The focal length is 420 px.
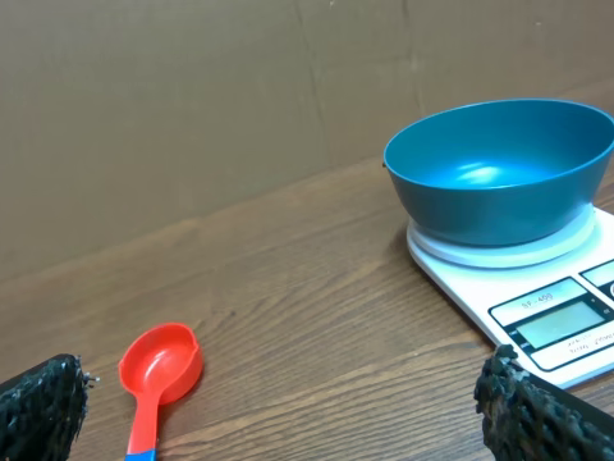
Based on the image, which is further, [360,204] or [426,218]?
[360,204]

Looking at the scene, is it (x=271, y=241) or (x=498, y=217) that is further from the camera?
(x=271, y=241)

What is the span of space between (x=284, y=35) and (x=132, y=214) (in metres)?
0.327

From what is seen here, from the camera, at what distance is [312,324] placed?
1.162ft

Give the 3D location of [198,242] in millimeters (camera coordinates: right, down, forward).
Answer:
(-141, 16, 537)

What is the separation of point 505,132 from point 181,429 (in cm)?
37.9

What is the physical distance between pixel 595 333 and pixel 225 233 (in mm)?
401

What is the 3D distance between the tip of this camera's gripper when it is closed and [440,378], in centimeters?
21.8

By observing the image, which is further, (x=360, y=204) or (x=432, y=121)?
(x=360, y=204)

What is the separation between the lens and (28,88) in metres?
0.497

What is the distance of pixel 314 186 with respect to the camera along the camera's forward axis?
0.594 metres

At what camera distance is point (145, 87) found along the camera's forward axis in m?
0.527

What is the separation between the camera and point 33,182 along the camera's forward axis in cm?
54.5

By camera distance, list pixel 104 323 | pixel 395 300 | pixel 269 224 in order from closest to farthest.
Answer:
pixel 395 300, pixel 104 323, pixel 269 224

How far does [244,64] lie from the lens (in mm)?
543

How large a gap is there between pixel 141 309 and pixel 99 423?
139 mm

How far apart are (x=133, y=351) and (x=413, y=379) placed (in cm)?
22.1

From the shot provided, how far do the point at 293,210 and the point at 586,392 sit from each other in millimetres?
366

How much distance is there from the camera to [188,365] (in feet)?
1.030

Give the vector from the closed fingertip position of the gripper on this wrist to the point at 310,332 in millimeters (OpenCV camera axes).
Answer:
(8, 51, 252)

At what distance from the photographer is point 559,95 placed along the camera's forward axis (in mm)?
648

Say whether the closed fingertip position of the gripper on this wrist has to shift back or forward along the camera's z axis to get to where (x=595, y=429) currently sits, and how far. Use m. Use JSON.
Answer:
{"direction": "back", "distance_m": 0.029}

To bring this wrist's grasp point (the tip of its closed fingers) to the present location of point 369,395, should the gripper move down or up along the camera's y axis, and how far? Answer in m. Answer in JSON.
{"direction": "down", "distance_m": 0.077}

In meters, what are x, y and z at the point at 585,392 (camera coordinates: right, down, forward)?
(0.163, 0.095, 0.249)

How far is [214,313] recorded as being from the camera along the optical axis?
0.401 m

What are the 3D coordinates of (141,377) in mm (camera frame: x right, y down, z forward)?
(-134, 119, 329)

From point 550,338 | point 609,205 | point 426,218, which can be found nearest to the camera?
point 550,338
